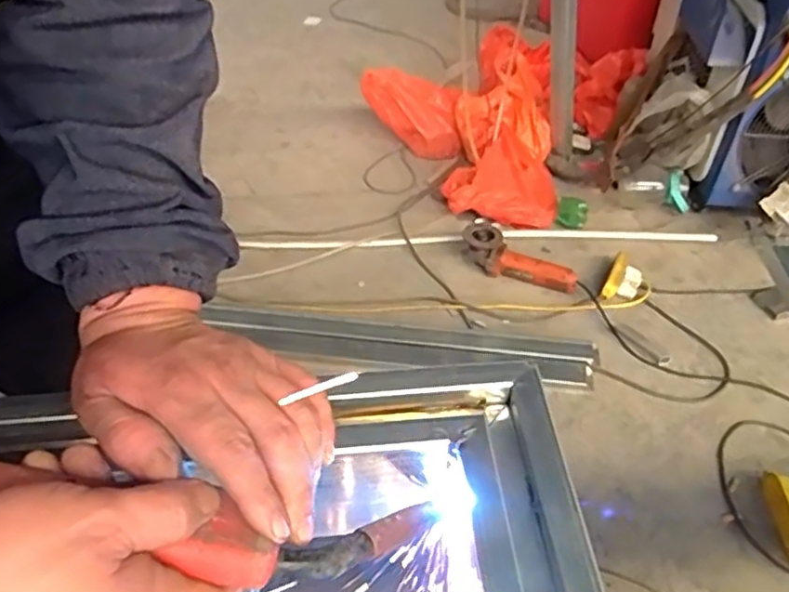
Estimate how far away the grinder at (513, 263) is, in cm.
160.8
